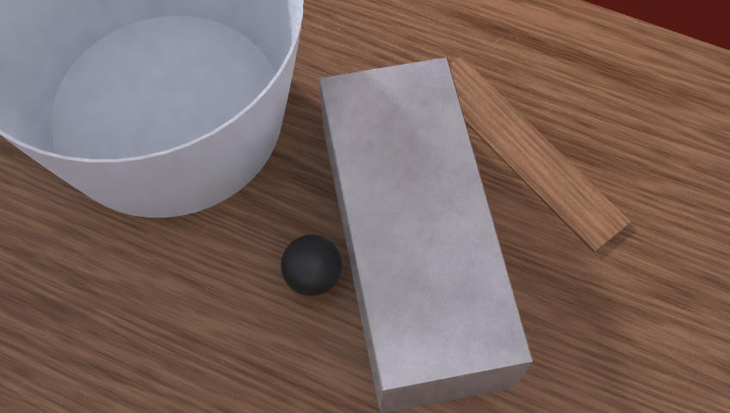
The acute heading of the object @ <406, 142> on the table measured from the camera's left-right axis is 79 degrees.
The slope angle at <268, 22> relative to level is 79 degrees.
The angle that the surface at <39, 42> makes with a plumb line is 11 degrees.
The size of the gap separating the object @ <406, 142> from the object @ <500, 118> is 0.8 centimetres.
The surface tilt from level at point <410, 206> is 0 degrees.
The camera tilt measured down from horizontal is 65 degrees.
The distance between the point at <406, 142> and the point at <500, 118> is 11.2 centimetres.
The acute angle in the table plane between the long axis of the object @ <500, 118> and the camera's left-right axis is 51 degrees.
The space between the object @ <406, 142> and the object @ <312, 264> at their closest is 0.6 centimetres.
